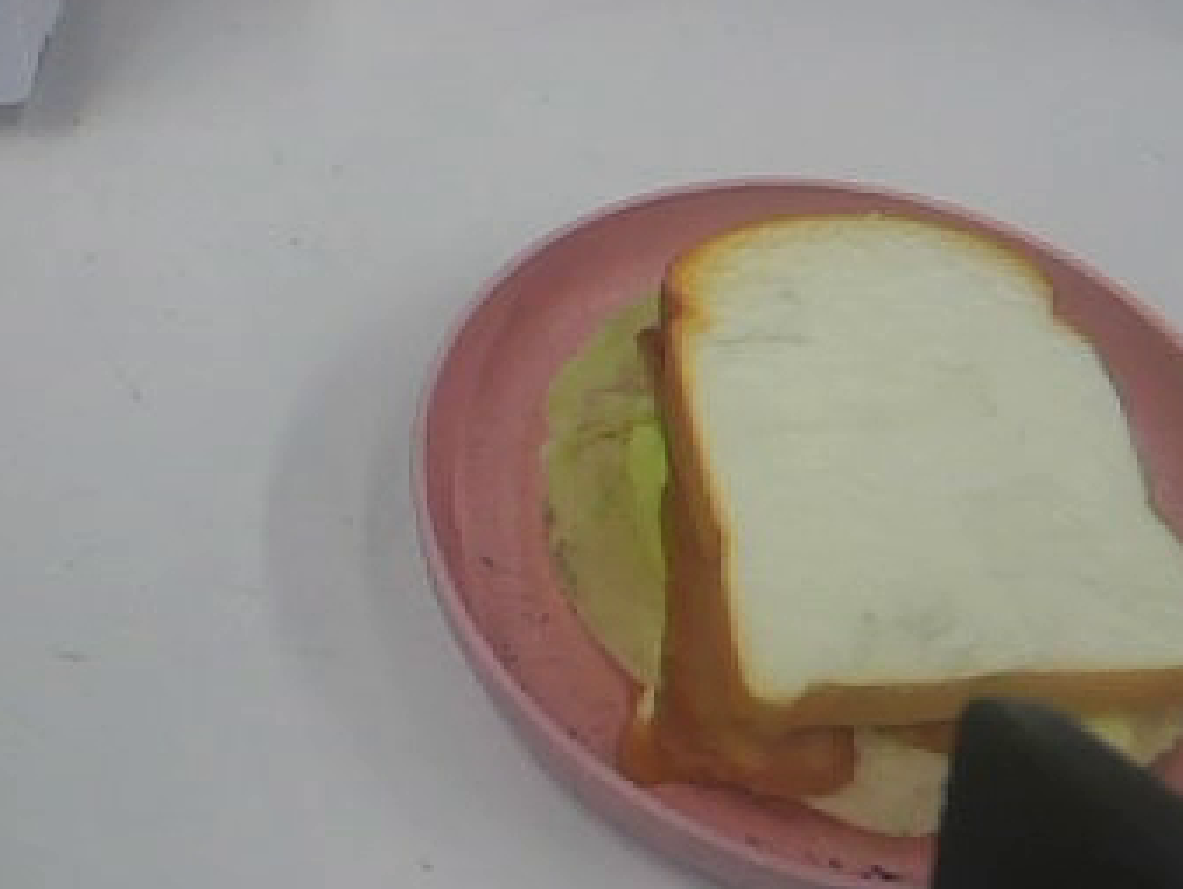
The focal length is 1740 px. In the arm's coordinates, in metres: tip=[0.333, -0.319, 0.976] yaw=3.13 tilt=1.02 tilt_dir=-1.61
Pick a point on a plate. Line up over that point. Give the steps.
Plate: pixel (502, 463)
Going straight down, the gripper lands: below the picture
Offset right in the picture ≈ 0.035 m
Offset up in the picture ≈ 0.198 m
Picture right, in the arm's axes = (cos(yaw), sin(yaw)) = (cos(3.13), sin(3.13)) = (-1.000, 0.012)
Picture up, in the arm's axes = (-sin(yaw), cos(yaw)) = (-0.012, -1.000)
Move = offset right × picture right + offset up × picture up = 0.035 × (-1.000, 0.012) + 0.198 × (-0.012, -1.000) = (-0.037, -0.198) m
Goal = tip + move = (0.333, -0.319) + (-0.037, -0.198) = (0.296, -0.517) m
Distance to move = √((-0.037)² + (-0.198)²) = 0.201 m
Lined up to begin with (within 0.02 m)? 0.201 ≥ 0.02, so no
